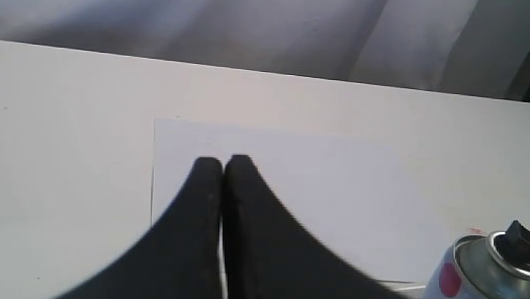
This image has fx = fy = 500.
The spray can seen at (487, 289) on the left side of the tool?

No

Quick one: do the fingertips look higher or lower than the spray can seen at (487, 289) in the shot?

Higher

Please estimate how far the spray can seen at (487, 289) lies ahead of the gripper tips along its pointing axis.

130 mm

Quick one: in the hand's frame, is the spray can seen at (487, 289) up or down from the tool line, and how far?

Down 145 mm

